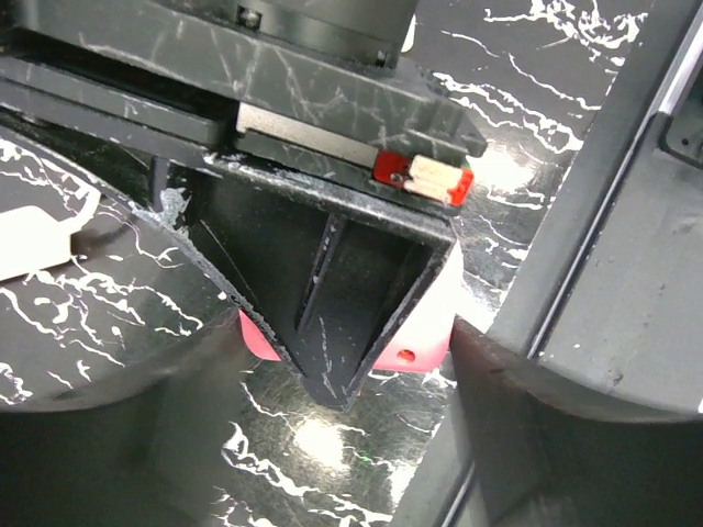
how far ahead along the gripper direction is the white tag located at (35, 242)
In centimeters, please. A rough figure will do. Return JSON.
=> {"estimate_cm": 14}
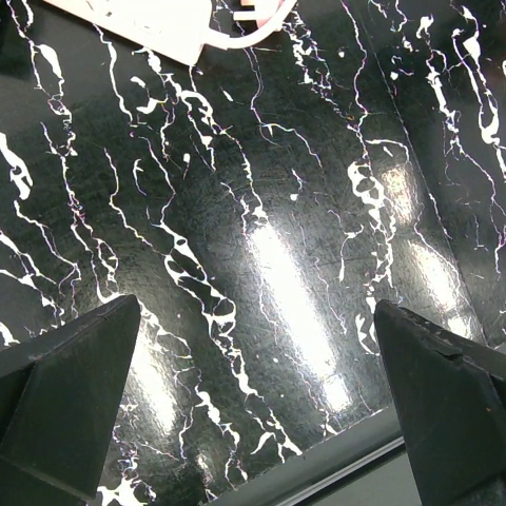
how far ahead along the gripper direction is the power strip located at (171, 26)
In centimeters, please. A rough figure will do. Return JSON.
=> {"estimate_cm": 23}
